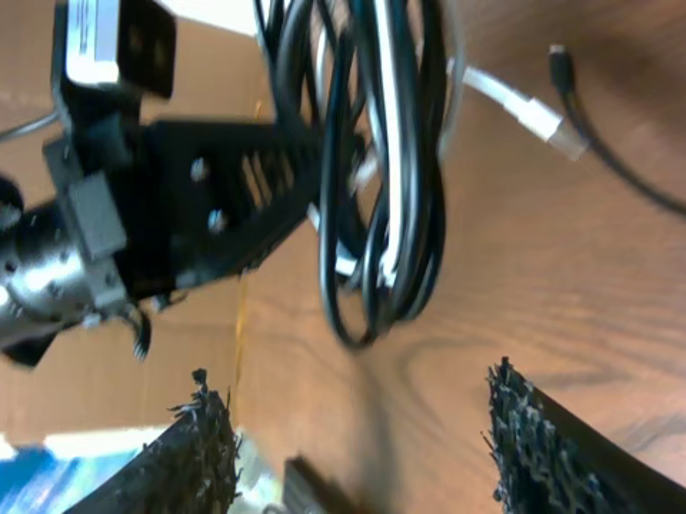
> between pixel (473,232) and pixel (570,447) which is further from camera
pixel (473,232)
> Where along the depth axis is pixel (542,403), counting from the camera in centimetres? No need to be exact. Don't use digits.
seven centimetres
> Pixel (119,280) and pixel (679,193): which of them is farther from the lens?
pixel (679,193)
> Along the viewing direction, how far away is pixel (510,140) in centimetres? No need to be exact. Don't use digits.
thirty-one centimetres
